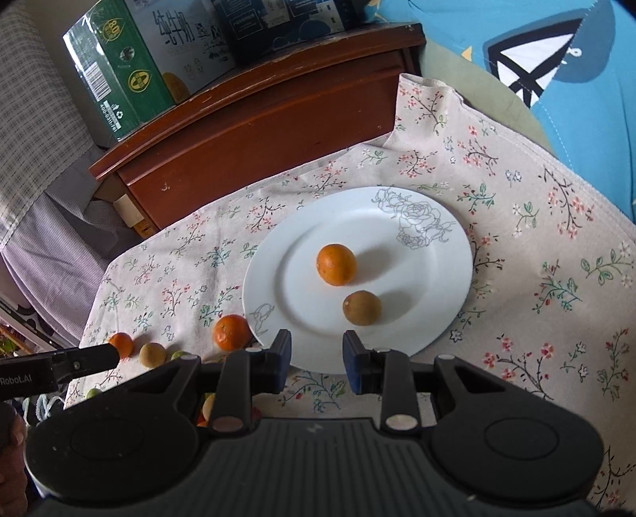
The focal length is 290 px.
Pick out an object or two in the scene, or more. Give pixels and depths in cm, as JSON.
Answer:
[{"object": "plate", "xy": [437, 318], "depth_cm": 19.5}]

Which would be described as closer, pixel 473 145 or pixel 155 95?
pixel 473 145

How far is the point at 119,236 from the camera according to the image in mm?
568

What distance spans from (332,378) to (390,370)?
12.9 centimetres

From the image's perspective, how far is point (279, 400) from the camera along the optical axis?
205 millimetres

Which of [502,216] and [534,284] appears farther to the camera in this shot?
[502,216]

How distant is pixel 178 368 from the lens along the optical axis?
8.1 cm

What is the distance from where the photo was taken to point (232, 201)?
0.405 metres

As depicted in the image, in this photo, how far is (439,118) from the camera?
299 millimetres

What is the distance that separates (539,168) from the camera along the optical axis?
16.3 cm

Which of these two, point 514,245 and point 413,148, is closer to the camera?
point 514,245

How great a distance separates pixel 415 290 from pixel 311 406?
4.69 inches

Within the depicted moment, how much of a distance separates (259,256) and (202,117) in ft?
0.661

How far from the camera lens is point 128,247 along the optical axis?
1.969 feet

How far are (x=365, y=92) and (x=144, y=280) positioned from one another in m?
0.399

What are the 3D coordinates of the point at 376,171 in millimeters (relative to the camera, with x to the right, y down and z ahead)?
(77, -118, 347)

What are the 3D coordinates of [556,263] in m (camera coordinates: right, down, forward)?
(0.183, -0.003, 0.168)

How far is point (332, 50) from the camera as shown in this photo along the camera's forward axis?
27.3 centimetres
